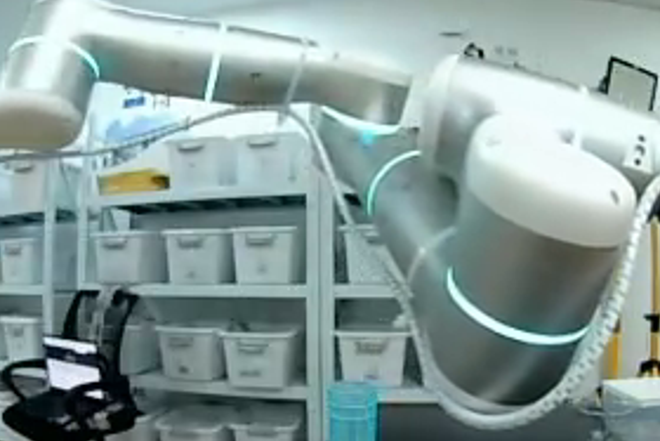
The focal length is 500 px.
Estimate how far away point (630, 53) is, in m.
2.309
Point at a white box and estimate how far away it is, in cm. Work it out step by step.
Location: (267, 251)
Endpoints: (234, 255), (302, 255)
Size in the image = 302 - 234 = 68 px
Physical size ≈ 29.0 cm
Depth = focal length · physical size / size in the image = 500 · 29.0 / 68 = 213.2 cm
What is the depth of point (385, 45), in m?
2.484
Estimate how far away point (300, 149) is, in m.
2.069
